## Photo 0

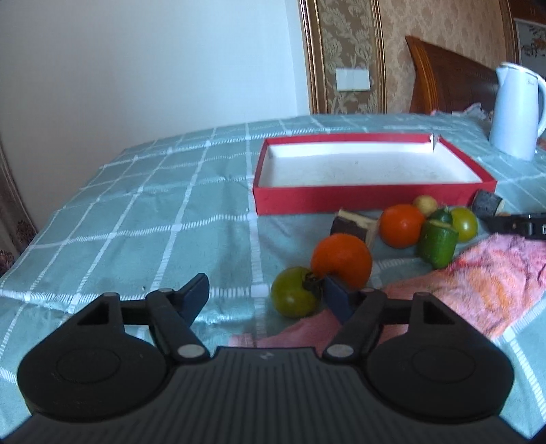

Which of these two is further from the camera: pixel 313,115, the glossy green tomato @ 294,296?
pixel 313,115
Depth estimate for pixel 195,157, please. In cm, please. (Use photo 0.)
47.2 centimetres
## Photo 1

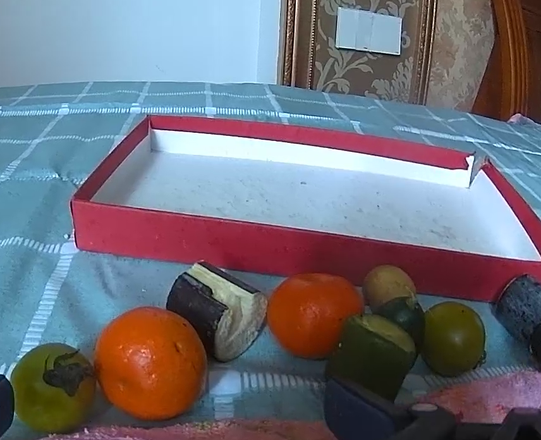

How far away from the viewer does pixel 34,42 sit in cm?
77.8 centimetres
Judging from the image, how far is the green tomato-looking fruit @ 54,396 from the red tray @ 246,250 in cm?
13.8 centimetres
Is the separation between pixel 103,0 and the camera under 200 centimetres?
yes
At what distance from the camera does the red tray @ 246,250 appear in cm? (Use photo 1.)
25.6 centimetres
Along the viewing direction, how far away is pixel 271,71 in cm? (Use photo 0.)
83.4 centimetres
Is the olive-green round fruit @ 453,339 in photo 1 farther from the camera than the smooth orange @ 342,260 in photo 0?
yes
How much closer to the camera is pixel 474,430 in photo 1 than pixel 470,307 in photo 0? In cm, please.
2.2 centimetres
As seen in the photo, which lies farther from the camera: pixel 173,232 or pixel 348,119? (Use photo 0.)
pixel 348,119
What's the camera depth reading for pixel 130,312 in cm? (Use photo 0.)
8.5 centimetres
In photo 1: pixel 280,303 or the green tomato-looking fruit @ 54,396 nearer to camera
the green tomato-looking fruit @ 54,396
